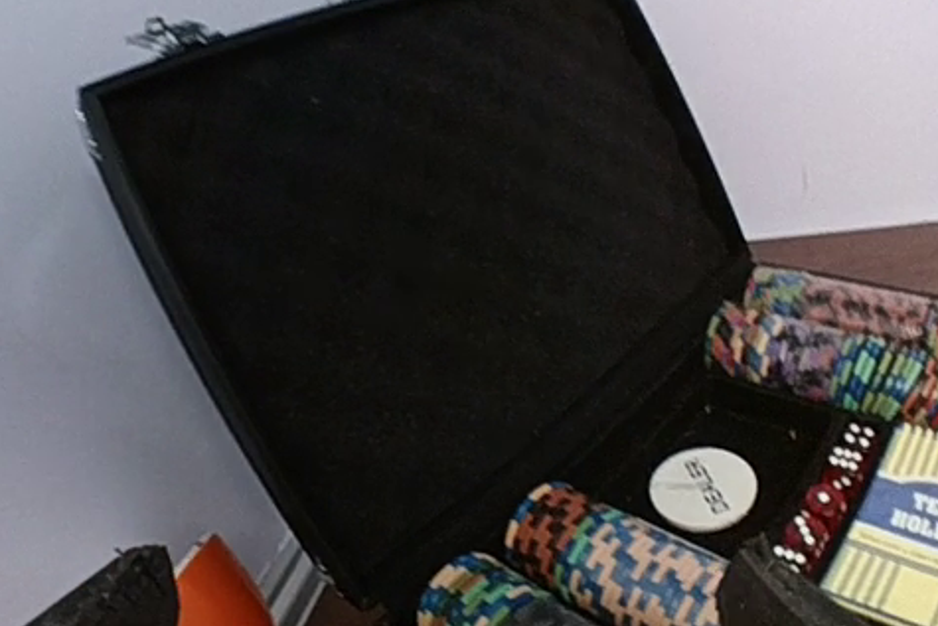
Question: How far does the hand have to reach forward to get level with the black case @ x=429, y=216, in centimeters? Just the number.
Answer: 18.2

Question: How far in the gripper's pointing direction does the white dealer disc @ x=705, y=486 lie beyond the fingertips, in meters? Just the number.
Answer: 0.132

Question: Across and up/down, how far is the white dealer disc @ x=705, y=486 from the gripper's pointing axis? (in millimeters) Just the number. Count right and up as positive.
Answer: 110, -112

